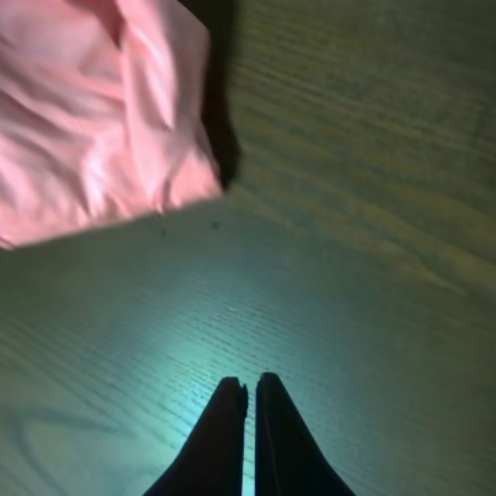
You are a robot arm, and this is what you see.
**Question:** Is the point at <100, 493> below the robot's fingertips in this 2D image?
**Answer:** yes

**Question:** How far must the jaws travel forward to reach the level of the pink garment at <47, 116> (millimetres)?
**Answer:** 209

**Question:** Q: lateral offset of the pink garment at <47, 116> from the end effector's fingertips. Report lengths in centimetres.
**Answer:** left by 12.5

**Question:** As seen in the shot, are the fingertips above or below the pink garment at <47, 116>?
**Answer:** below

